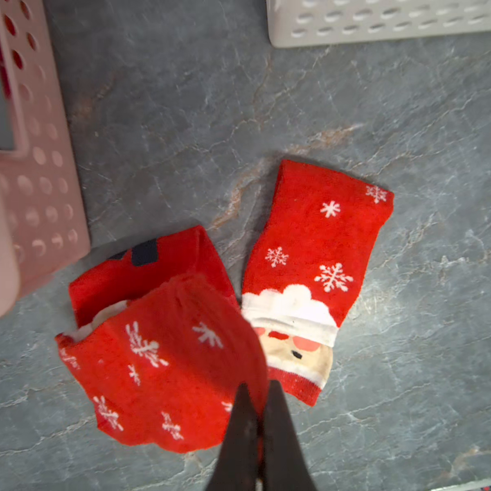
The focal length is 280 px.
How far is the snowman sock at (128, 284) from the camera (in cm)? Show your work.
Physical size: about 10.8 cm
Edge pixels: (70, 296), (223, 265)
Size in the image = sqrt((223 - 70)^2 + (296 - 265)^2) = 156 px
Depth = focal length * physical size / size in the image = 280 * 10.8 / 156 = 19.4 cm
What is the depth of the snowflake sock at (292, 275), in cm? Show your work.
Physical size: about 8.0 cm
Edge pixels: (249, 259), (355, 300)
Size in the image = sqrt((355 - 249)^2 + (300 - 259)^2) = 114 px
Depth = focal length * physical size / size in the image = 280 * 8.0 / 114 = 19.6 cm
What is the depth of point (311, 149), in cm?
19.1
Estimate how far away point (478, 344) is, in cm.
22.1
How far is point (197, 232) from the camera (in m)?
0.191
